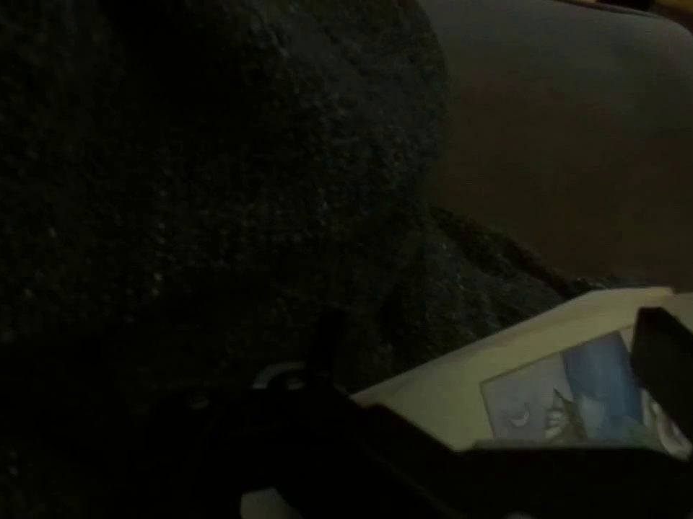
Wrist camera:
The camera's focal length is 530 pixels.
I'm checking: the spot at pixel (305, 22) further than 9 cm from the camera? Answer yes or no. Yes
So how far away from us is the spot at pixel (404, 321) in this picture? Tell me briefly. About 20.1 cm.
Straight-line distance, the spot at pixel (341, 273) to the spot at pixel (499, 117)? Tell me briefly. They're about 22.4 cm apart.
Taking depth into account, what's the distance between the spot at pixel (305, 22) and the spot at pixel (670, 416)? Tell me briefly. They're about 15.3 cm apart.
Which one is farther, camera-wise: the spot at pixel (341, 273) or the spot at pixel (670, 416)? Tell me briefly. The spot at pixel (341, 273) sits farther back.
